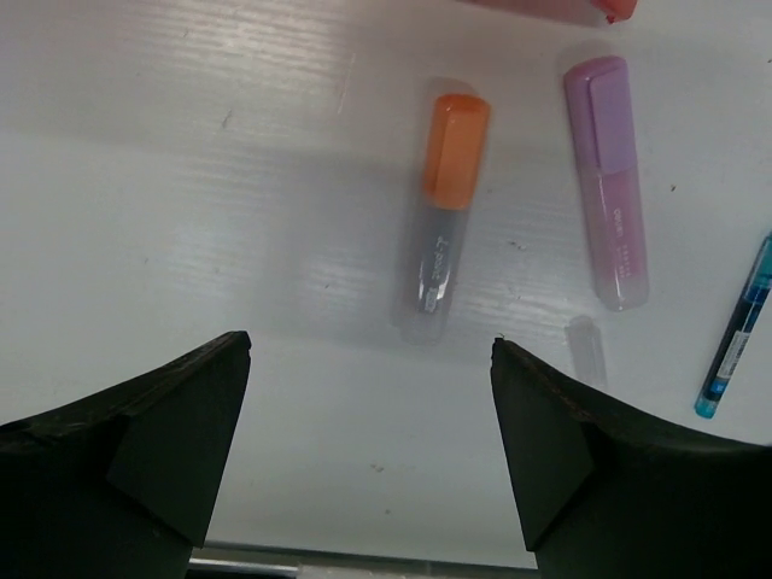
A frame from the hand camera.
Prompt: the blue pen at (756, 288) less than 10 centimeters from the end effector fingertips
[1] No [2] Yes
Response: [1] No

